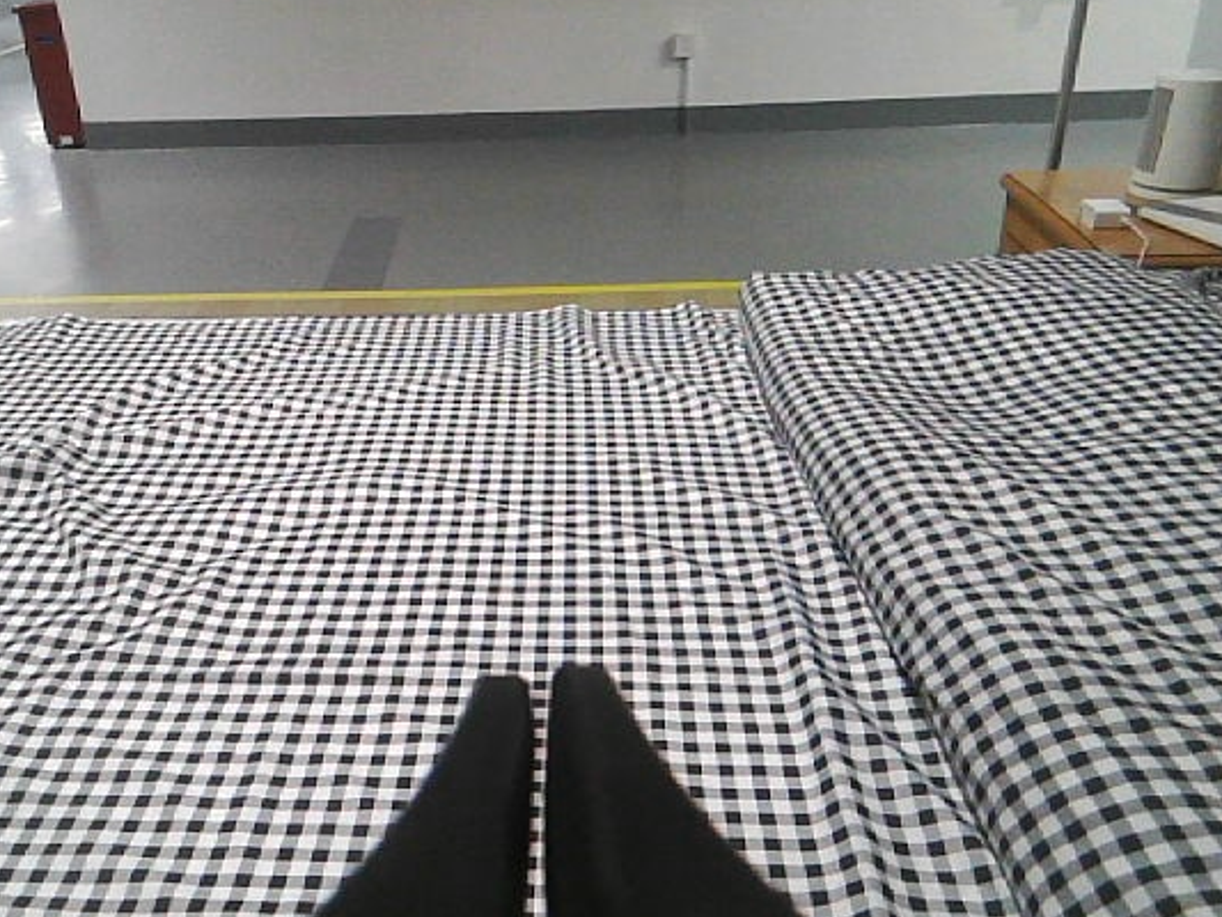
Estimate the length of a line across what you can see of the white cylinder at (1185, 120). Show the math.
True size ~ 18.2 cm
Edge pixels: (1174, 190), (1194, 70)
Size in the image = sqrt((1194 - 1174)**2 + (190 - 70)**2) = 122 px
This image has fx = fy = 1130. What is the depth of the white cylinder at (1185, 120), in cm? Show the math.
Depth = focal length * true size / size in the image = 1130 * 18.2 / 122 = 168.6 cm
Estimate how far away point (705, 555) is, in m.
0.96
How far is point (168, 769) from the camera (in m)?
0.75
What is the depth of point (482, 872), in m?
0.08
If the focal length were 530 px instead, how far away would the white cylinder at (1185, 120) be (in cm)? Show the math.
Depth = focal length * true size / size in the image = 530 * 18.2 / 122 = 79.1 cm
